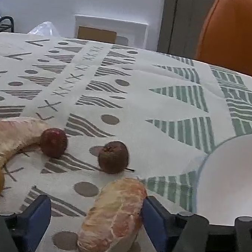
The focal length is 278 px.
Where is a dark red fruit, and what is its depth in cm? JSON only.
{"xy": [54, 142], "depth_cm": 22.2}
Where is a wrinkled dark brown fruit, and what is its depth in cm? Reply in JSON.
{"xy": [113, 157], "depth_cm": 21.1}
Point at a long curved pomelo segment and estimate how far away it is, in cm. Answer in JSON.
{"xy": [0, 145], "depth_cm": 21.8}
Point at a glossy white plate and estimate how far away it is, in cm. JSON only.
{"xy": [236, 184], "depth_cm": 18.9}
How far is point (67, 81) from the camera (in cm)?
35.0
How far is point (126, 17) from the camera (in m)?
1.593
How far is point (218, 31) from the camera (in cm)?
59.2
